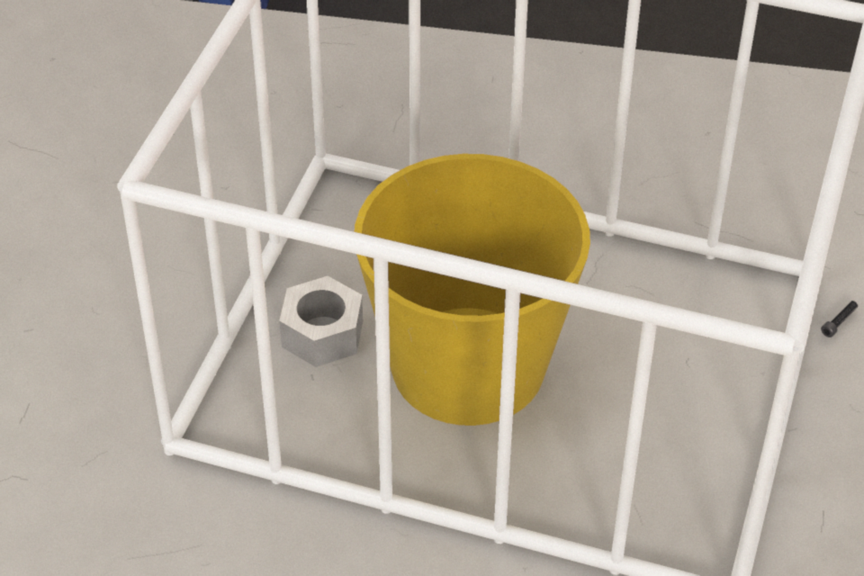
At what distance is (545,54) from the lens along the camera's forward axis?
89.0 centimetres

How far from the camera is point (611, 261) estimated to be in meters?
0.793

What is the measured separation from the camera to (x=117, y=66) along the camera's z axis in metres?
0.882

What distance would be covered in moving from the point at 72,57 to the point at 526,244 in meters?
0.280

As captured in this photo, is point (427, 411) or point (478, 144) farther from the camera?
point (478, 144)

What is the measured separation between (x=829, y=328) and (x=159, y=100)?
1.101ft

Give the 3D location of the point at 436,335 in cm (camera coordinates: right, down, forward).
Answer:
(0.2, 1.8, 67.4)

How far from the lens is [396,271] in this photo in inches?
28.96

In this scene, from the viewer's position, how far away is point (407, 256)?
1.932 feet

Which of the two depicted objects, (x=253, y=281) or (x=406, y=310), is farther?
(x=406, y=310)

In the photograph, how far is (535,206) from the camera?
72.4 cm

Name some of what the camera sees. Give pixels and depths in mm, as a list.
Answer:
- nut (317, 305): 764 mm

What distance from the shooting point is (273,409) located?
675 mm

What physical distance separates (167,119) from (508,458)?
172mm

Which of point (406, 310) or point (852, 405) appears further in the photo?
point (852, 405)

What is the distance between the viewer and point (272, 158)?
752 millimetres

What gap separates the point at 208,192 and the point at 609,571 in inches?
8.30

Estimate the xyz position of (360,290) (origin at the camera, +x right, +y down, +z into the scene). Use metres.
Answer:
(-0.031, 0.001, 0.780)
